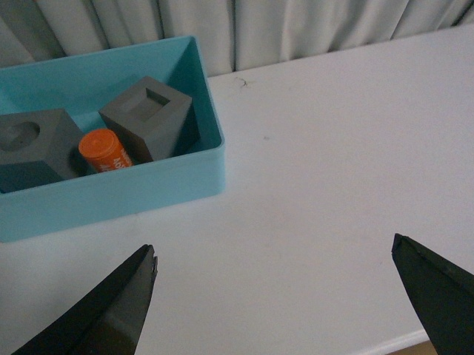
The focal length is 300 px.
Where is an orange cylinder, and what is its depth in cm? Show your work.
Position in the image: (101, 147)
Edges: (89, 161), (120, 143)
Span in the image = sqrt((120 - 89)^2 + (161 - 143)^2) = 36 px
Physical span: about 4.3 cm
Distance = focal length * physical span / span in the image = 300 * 4.3 / 36 = 35.8 cm
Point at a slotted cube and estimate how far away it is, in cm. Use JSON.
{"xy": [152, 117], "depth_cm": 38.6}
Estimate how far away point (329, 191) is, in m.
0.41
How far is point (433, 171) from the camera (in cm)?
42.5
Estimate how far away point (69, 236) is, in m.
0.39
